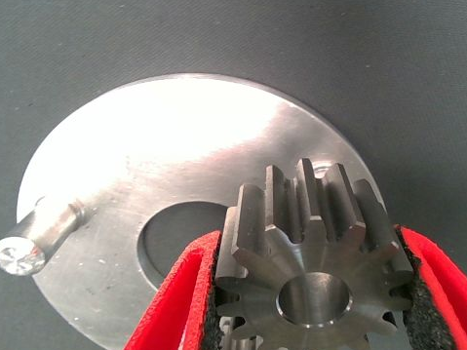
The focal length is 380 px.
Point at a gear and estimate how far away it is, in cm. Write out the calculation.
Position in the image: (313, 261)
Edge pixels: (217, 263), (407, 258)
Apparent size = √((407 - 217)² + (263 - 258)²) = 190 px
True size ≈ 4.0 cm
Depth = focal length · true size / apparent size = 380 · 4.0 / 190 = 8.0 cm
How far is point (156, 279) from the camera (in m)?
0.151
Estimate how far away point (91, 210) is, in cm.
13.2
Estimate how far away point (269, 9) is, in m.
0.111
